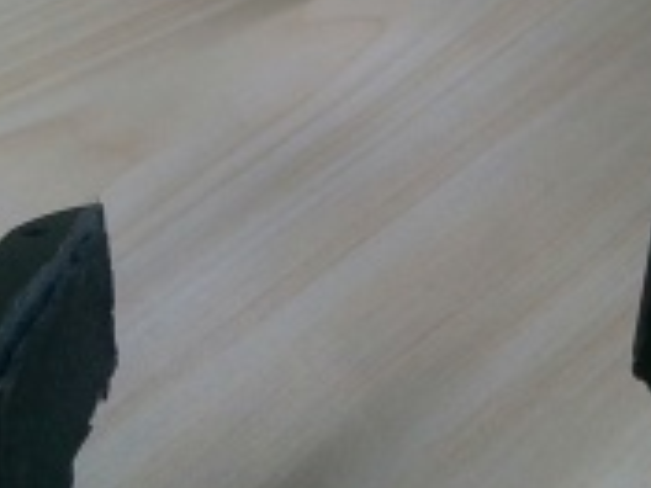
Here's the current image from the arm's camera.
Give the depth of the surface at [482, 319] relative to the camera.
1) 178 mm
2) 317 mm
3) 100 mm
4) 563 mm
1

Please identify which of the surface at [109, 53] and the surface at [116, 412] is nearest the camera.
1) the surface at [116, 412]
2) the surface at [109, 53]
1

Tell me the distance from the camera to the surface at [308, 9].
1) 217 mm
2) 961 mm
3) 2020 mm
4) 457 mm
1

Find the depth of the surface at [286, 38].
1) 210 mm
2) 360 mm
1

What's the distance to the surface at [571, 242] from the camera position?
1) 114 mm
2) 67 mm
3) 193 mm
3

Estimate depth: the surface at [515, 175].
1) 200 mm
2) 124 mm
1

